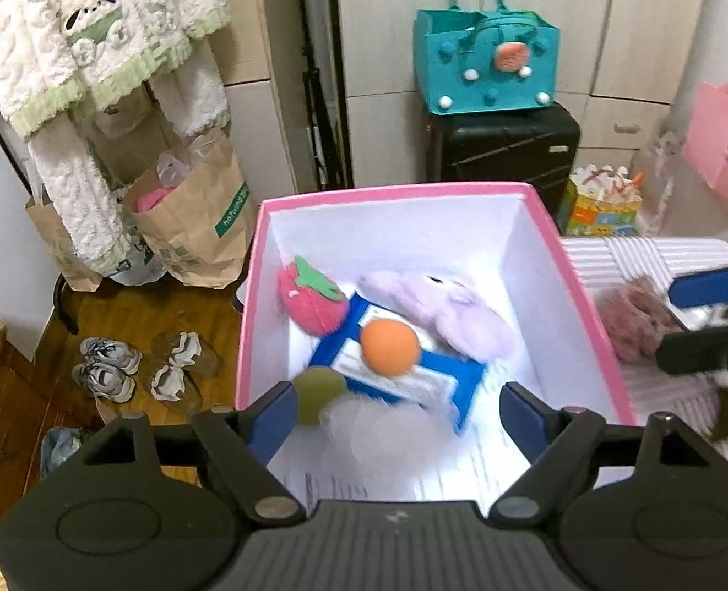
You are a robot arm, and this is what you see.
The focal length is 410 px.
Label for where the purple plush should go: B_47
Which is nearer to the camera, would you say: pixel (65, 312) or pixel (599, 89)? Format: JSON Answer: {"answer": "pixel (599, 89)"}
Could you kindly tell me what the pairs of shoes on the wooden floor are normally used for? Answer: Wearing on the feet
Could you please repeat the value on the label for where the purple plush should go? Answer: The purple plush should go to B_47.
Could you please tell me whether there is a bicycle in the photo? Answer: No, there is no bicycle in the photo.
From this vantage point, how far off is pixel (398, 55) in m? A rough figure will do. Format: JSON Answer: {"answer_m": 0.85}
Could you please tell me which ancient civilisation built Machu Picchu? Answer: The Inca civilisation
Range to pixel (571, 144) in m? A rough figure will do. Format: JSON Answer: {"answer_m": 0.83}
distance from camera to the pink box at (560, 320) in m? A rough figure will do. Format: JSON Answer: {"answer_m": 0.26}
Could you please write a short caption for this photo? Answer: A gripper hovers over a white bin with a pink rim that holds soft toys and other colourful items.
